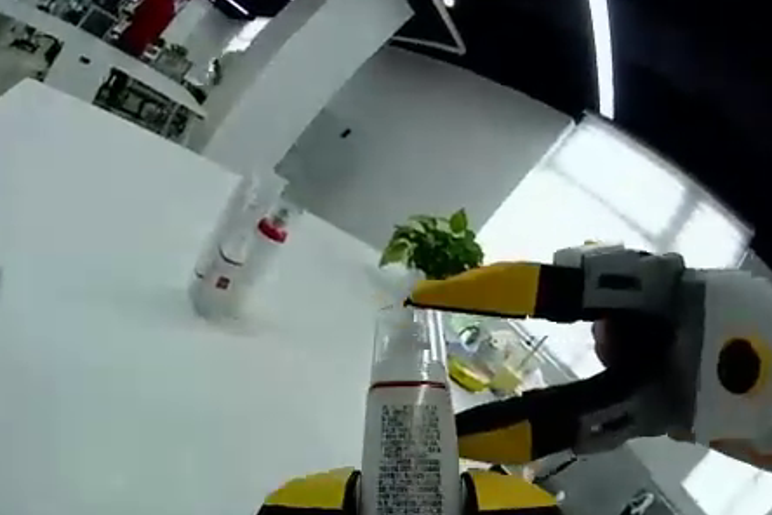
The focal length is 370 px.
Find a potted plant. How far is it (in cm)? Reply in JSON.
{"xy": [437, 246], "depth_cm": 119.6}
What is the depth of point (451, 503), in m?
0.086
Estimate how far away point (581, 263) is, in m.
0.133
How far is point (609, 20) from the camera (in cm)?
129.2
